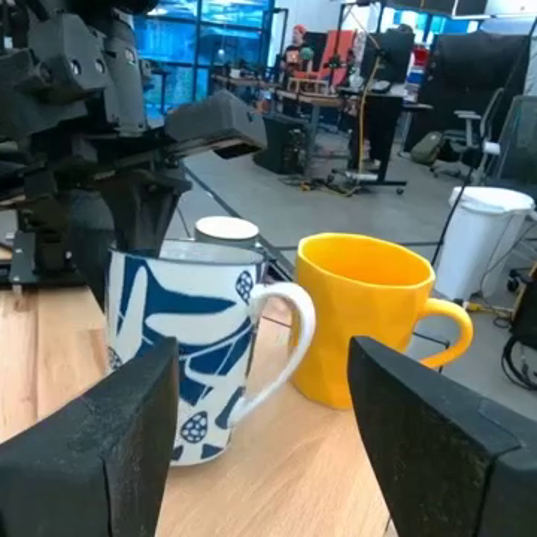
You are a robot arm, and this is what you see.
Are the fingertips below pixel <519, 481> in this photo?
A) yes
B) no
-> B
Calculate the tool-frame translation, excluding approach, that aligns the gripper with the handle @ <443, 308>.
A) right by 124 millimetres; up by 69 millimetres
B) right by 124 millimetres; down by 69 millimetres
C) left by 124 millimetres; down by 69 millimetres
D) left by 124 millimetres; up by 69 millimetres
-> B
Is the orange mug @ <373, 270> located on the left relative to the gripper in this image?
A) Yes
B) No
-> B
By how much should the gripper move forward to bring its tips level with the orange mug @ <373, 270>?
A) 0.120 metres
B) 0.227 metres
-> B
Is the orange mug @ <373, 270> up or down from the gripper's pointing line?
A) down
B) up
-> A
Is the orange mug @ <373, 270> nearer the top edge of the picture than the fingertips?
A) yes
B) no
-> A
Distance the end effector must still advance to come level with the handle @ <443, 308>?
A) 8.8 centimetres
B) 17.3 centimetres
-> B
